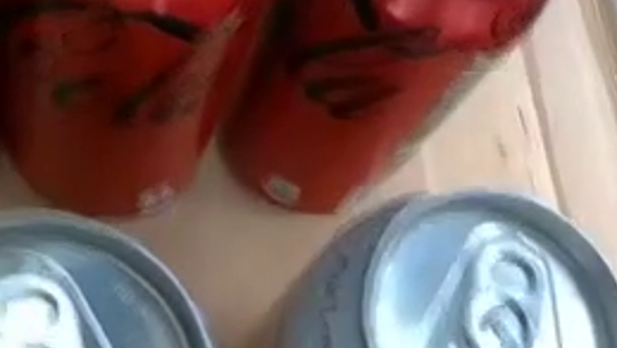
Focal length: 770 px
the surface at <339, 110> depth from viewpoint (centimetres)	21.4
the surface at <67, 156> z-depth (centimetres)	20.8
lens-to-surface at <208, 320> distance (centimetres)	24.5
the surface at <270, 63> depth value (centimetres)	21.8
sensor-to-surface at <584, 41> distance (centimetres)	57.5
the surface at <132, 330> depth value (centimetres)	12.3
